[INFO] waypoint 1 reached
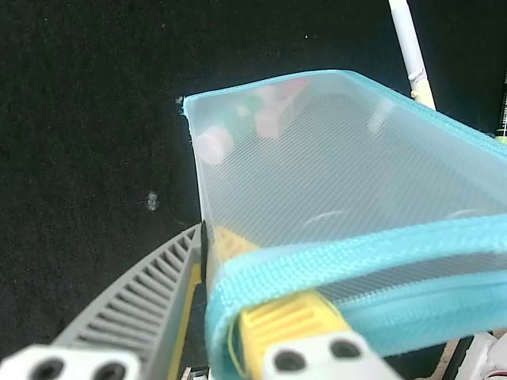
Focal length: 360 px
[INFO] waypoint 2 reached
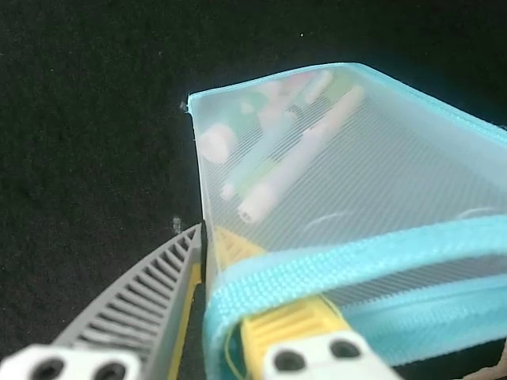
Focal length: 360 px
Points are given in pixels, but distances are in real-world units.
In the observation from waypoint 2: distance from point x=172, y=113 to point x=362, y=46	158mm
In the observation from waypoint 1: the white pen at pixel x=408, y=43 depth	283mm
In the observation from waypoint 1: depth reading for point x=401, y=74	281mm
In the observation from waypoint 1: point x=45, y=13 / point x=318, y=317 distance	307mm
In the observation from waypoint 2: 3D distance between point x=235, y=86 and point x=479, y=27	189mm
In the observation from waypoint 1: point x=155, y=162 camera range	284mm
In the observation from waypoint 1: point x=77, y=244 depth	288mm
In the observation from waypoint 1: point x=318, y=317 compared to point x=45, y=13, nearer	point x=318, y=317
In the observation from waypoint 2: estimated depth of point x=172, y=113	288mm
